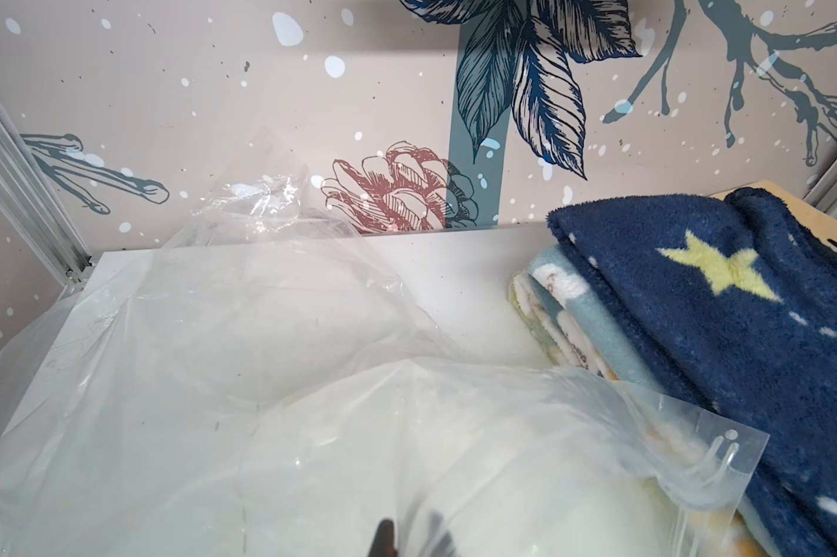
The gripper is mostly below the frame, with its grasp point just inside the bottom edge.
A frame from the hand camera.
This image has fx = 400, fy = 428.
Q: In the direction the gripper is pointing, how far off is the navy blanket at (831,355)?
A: Approximately 15.4 cm.
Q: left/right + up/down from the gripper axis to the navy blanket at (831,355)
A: Move the gripper 27.7 cm right and 5.4 cm down.
